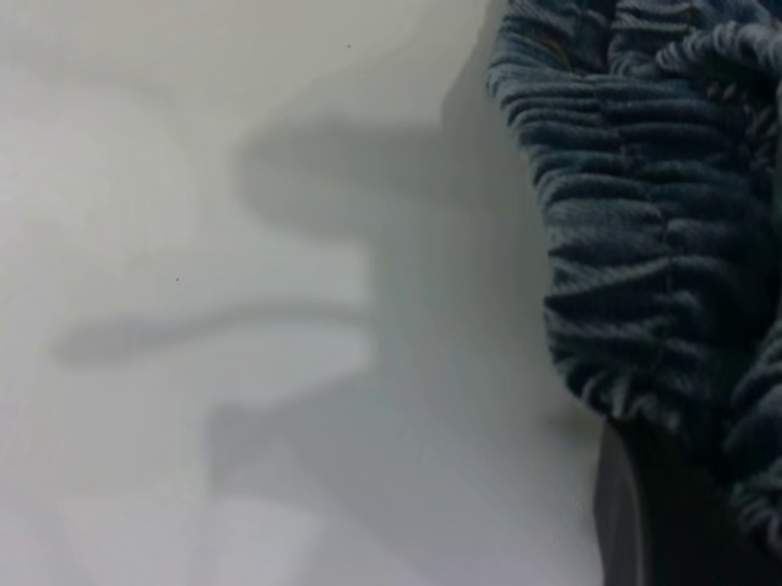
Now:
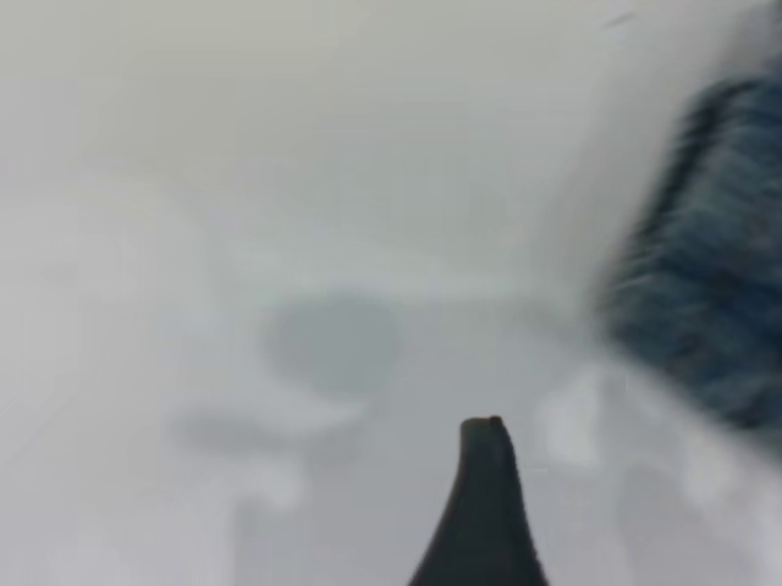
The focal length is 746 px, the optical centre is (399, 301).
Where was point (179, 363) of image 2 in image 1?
out of view
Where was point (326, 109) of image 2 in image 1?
out of view
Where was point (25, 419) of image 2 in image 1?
out of view
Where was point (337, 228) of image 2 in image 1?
out of view
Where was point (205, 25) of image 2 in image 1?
out of view
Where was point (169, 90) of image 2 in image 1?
out of view
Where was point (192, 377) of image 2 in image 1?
out of view
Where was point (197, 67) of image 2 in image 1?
out of view
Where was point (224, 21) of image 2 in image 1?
out of view
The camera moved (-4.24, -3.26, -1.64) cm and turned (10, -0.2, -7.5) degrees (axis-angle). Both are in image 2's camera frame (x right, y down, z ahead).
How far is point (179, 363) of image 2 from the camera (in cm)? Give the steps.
In image 1: out of view, so can't triangulate
Depth ≈ 19.5 cm
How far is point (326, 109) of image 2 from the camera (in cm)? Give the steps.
In image 1: out of view, so can't triangulate
Depth ≈ 21.7 cm
